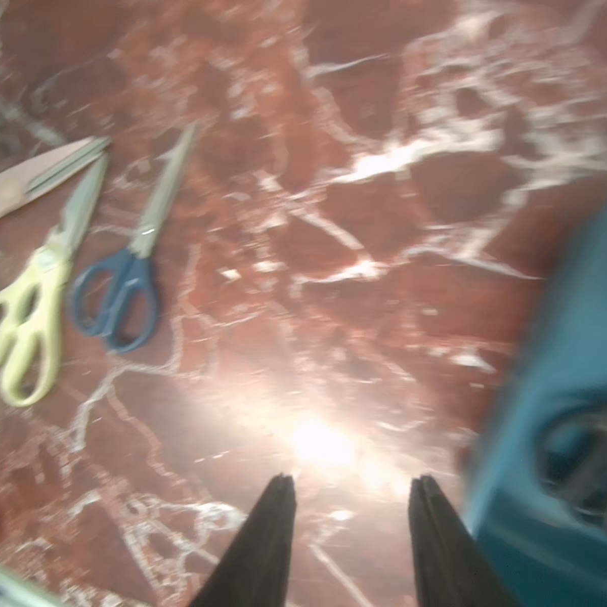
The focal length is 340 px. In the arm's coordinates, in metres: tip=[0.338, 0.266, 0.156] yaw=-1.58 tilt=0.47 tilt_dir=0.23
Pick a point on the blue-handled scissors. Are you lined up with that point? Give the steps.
Blue-handled scissors: pixel (127, 266)
Going straight down, the gripper lands at: (376, 374)
Gap right in the image: about -0.185 m
Gap up in the image: about 0.069 m
Image right, in the arm's axes = (cos(yaw), sin(yaw)) = (cos(-1.58), sin(-1.58)) = (-0.009, -1.000)
Image up, in the arm's axes = (-sin(yaw), cos(yaw)) = (1.000, -0.009)
Move = gap right * image right + gap up * image up = -0.185 * (-0.009, -1.000) + 0.069 * (1.000, -0.009) = (0.071, 0.184) m
Target = tip + move = (0.338, 0.266) + (0.071, 0.184) = (0.409, 0.450) m
Distance to move = sqrt(0.071^2 + 0.184^2) = 0.197 m
Lined up (within 0.02 m)? 0.197 >= 0.02, so no
